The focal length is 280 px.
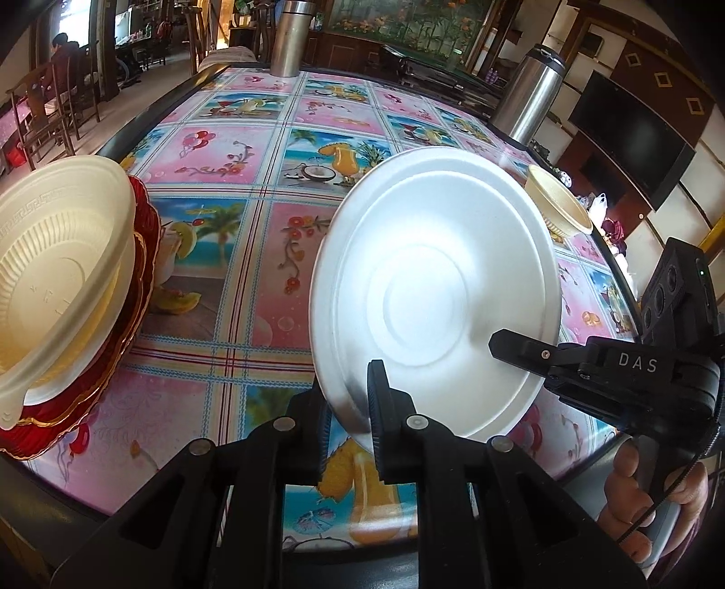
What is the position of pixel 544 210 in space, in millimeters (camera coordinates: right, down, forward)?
(276, -121, 310)

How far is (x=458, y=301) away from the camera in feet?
0.512

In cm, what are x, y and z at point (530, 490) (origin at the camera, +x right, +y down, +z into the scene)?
(4.5, 4.8, 4.5)

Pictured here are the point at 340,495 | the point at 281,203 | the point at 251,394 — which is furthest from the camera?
the point at 281,203

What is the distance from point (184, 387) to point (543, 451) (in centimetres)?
24.6

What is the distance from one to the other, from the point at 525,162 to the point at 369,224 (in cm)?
62.1

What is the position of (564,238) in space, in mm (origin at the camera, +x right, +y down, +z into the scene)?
(339, -91, 336)

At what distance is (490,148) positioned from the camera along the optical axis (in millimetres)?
461

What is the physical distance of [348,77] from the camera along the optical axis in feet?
1.690

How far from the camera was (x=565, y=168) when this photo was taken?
6.203 feet

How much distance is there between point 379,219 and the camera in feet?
0.403

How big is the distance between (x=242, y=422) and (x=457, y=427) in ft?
0.369

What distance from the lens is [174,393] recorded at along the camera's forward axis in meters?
0.123

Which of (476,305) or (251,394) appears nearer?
(251,394)

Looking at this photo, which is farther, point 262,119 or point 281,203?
point 262,119

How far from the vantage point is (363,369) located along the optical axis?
123 millimetres

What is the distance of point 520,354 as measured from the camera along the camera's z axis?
5.09 inches

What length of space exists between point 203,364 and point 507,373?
174 mm

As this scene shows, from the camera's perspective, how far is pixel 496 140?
0.518 meters

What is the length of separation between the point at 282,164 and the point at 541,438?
334 mm

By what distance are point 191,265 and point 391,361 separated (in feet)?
0.468

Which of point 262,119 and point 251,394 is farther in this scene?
point 262,119

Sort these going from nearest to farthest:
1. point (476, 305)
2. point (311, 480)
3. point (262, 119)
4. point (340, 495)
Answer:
point (311, 480), point (340, 495), point (476, 305), point (262, 119)
